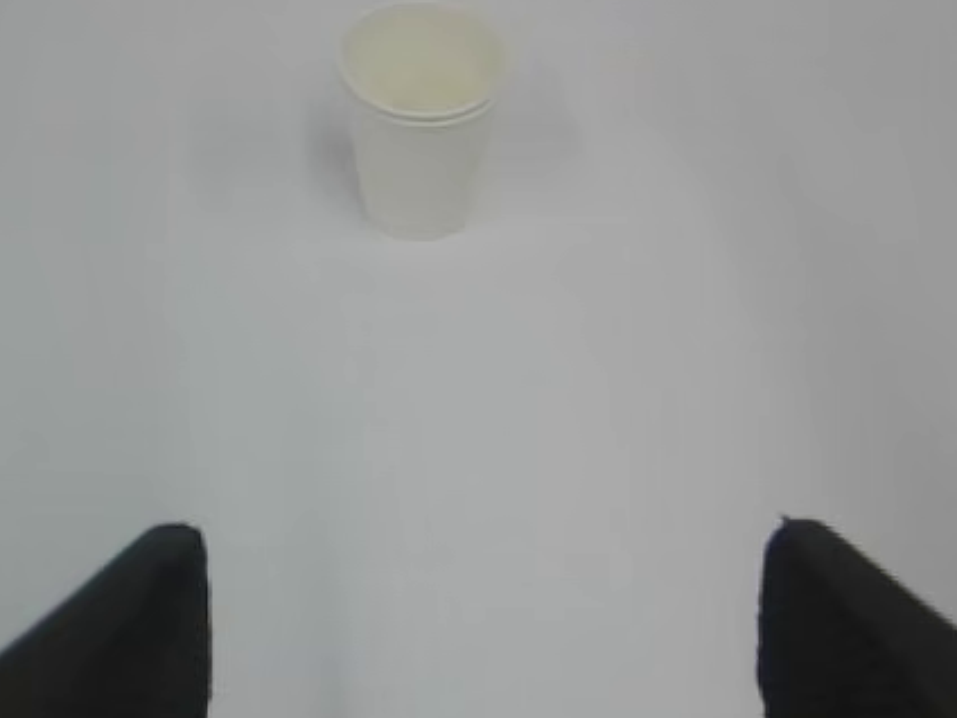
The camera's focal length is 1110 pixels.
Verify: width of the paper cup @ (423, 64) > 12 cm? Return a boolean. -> false
